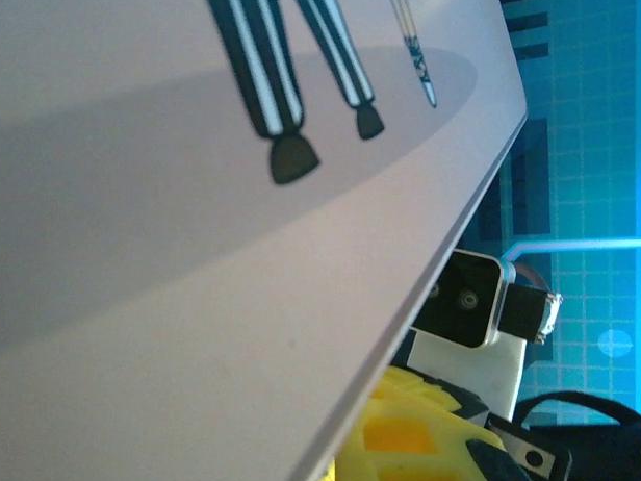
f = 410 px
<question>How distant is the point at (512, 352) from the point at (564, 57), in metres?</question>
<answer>0.59 metres</answer>
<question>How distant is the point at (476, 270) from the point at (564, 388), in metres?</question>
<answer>0.60 metres</answer>
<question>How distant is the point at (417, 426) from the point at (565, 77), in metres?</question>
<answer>0.69 metres</answer>
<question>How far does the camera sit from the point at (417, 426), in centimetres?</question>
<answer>7 centimetres</answer>
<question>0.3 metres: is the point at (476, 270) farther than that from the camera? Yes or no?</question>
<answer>No</answer>
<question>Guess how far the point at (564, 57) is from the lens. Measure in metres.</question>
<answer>0.59 metres</answer>
